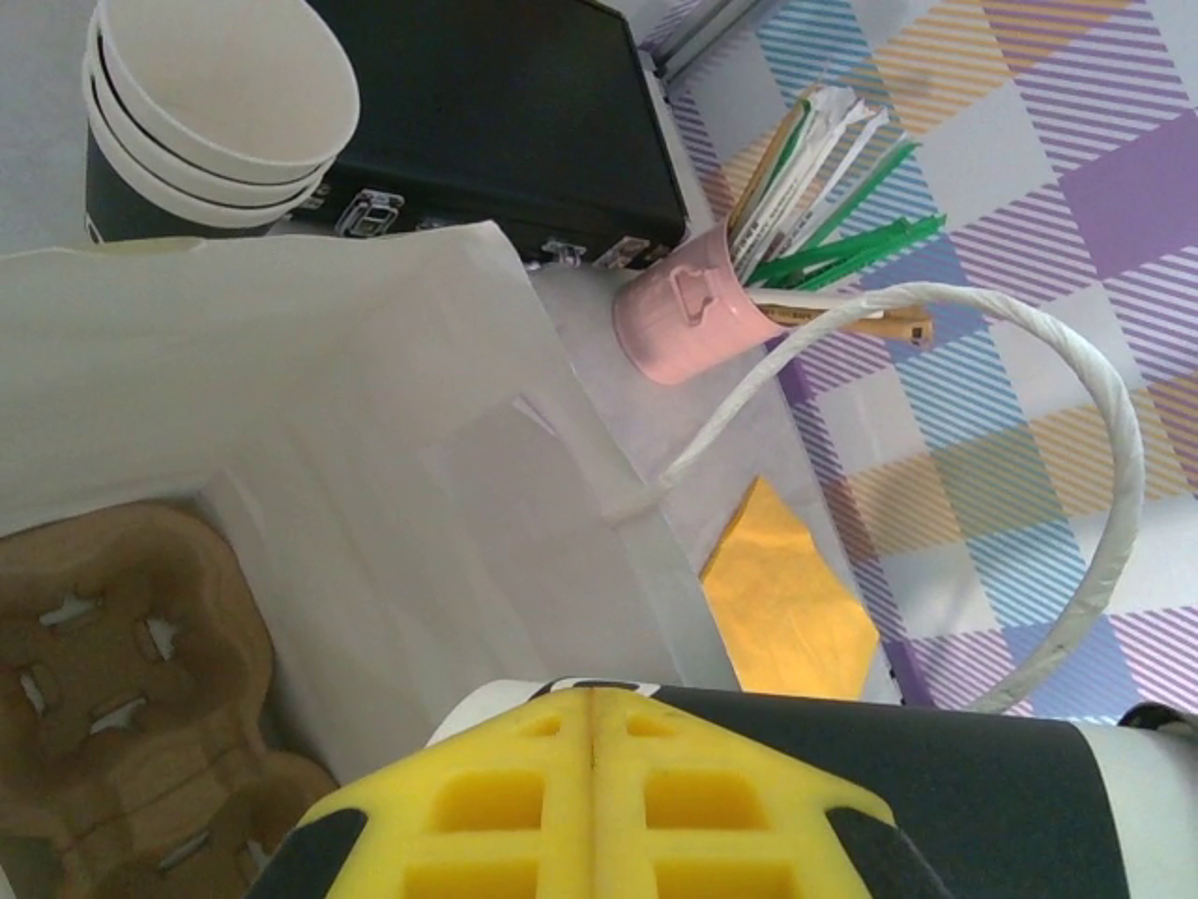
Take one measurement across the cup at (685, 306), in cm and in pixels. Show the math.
Real size ≈ 8.7 cm
Edges: (660, 260), (717, 363)
Apparent size = sqrt((717 - 660)^2 + (363 - 260)^2) = 118 px
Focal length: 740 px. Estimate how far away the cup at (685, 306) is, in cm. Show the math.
Distance = focal length * real size / apparent size = 740 * 8.7 / 118 = 54.6 cm
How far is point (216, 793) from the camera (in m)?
0.284
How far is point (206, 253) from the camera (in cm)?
11.7
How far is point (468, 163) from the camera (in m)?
0.427
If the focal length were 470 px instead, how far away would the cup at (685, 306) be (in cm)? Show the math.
Distance = focal length * real size / apparent size = 470 * 8.7 / 118 = 34.7 cm
